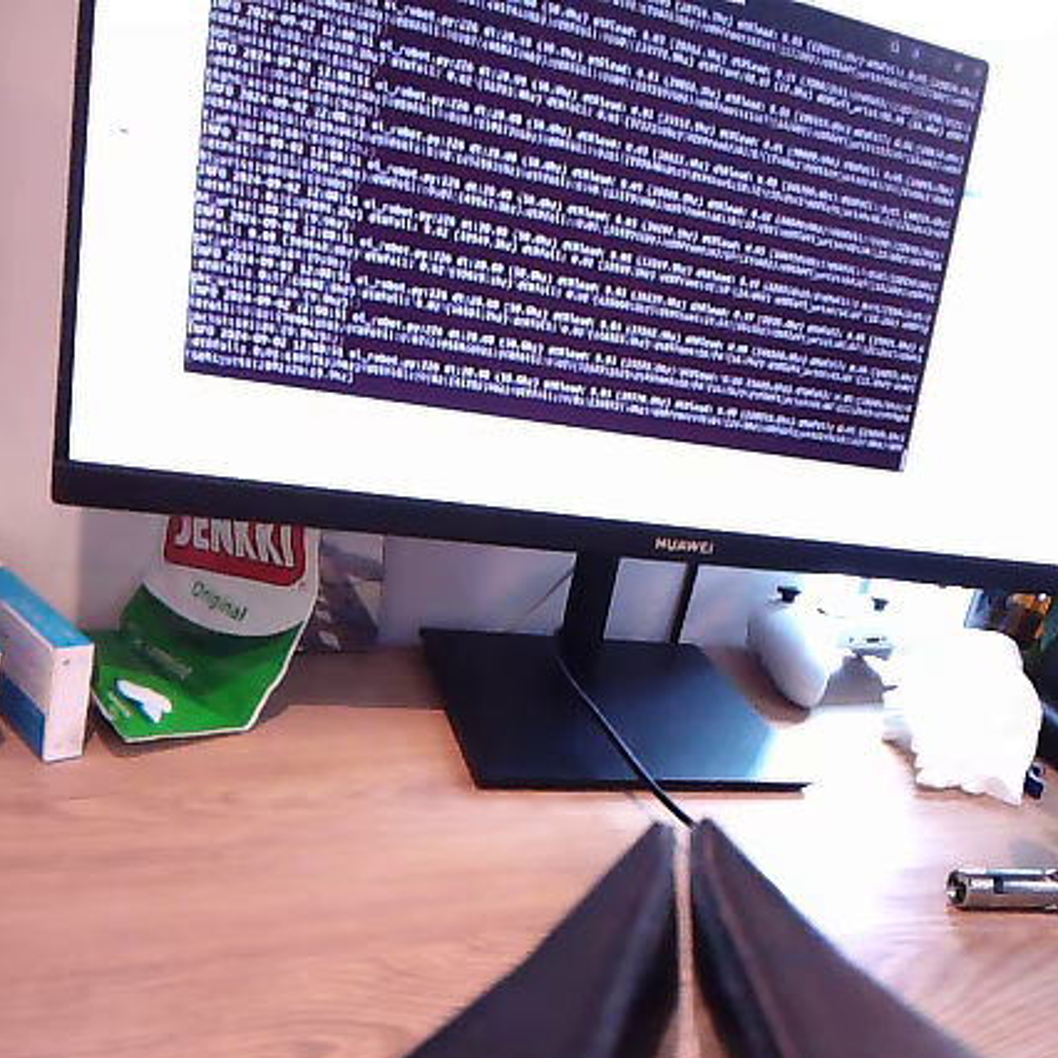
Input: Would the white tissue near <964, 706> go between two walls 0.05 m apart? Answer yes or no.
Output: no
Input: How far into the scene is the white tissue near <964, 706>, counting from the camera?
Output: 66.6 cm
